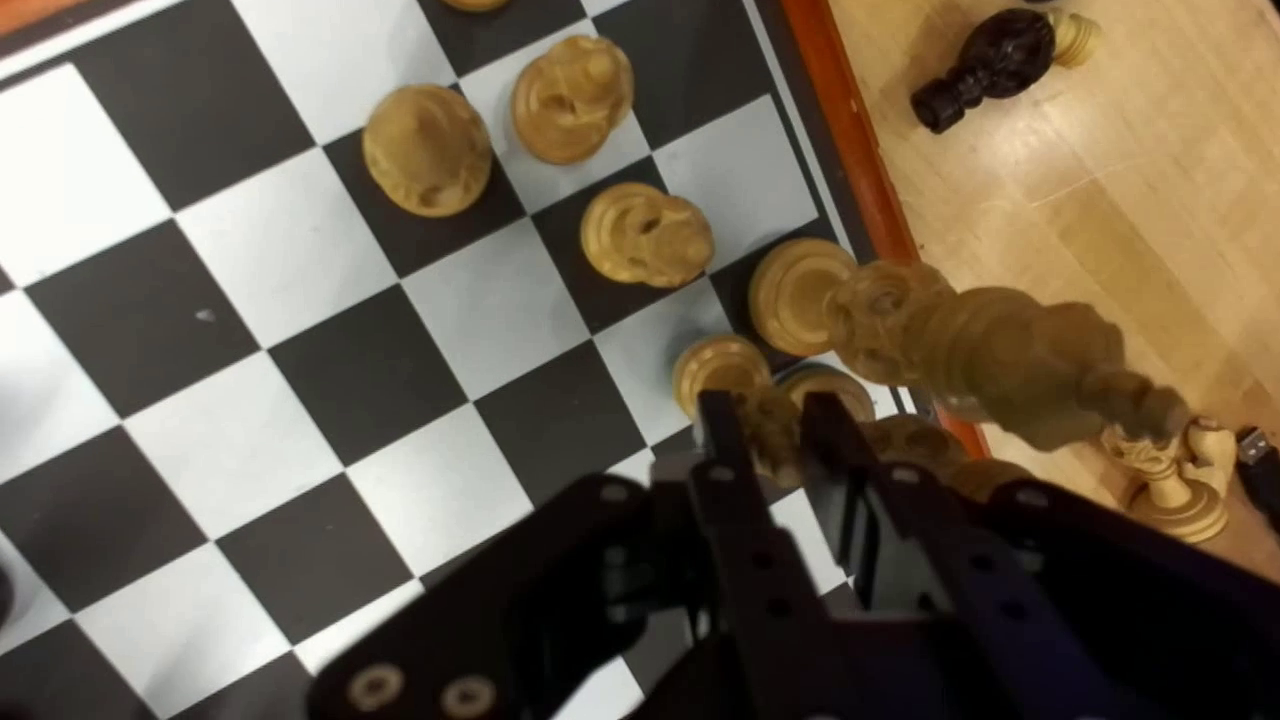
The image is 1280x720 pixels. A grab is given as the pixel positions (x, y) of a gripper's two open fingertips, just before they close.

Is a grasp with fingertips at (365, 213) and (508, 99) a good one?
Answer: No

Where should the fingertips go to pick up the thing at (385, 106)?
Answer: [[411, 60], [462, 245]]

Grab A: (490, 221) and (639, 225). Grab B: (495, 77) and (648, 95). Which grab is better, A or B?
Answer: B

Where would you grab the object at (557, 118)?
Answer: [[442, 77], [694, 120]]

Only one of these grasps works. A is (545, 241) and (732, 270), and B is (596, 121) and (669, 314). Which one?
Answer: A

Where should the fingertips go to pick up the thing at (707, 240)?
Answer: [[633, 320], [658, 155]]

